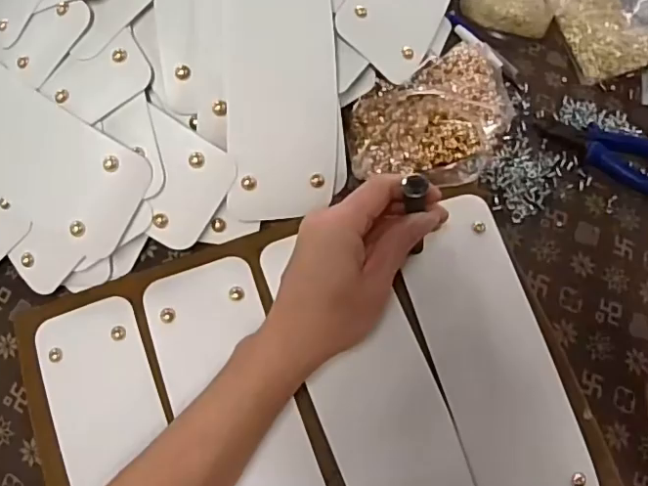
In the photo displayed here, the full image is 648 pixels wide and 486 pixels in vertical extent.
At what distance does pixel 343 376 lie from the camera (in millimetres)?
421

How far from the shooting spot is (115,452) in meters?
0.396

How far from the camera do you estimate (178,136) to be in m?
0.436

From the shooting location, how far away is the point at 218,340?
433mm

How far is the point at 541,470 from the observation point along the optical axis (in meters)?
0.379

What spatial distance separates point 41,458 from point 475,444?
31.8 centimetres

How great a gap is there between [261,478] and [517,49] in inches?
18.48

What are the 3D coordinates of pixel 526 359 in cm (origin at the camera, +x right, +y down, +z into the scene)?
(14.8, 8.5, 41.6)

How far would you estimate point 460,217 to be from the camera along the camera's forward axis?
467 mm

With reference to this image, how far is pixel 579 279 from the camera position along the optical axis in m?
0.461

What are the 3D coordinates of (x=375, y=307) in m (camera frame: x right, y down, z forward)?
(0.034, 0.043, 0.393)

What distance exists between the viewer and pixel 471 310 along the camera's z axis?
1.428ft

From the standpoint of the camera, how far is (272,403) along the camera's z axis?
0.363m

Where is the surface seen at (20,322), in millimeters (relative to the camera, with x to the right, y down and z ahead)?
(-247, 66, 442)
